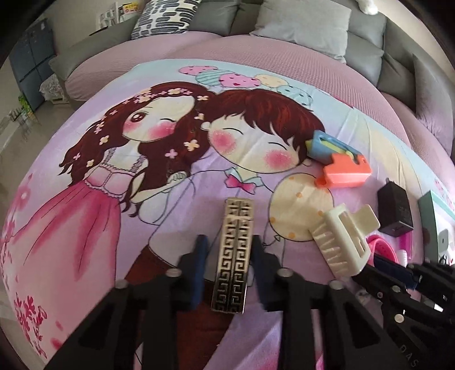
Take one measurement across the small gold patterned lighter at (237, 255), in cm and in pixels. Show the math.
Real size ≈ 2.0 cm
Edges: (218, 253), (249, 257)
Apparent size = √((249 − 218)² + (257 − 253)²) = 31 px
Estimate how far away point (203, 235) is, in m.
0.118
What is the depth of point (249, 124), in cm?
17.1
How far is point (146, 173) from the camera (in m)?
0.141
